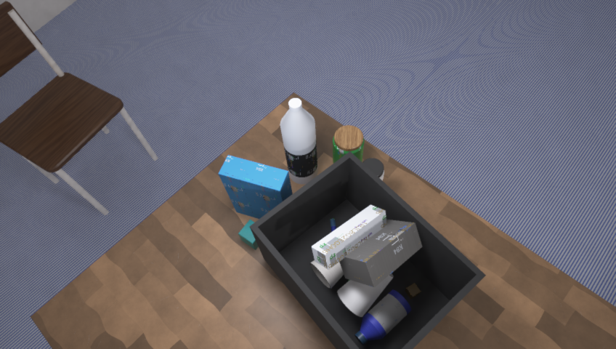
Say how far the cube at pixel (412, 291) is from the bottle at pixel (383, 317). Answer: About 11.3 centimetres
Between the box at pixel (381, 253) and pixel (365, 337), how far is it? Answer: About 23.1 centimetres
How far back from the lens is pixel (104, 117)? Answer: About 179.5 centimetres
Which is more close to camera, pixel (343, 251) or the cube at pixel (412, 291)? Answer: Pixel (343, 251)
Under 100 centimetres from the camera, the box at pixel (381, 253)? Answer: Yep
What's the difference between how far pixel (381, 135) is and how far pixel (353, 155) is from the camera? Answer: About 126.0 centimetres
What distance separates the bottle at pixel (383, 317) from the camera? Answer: About 92.2 centimetres
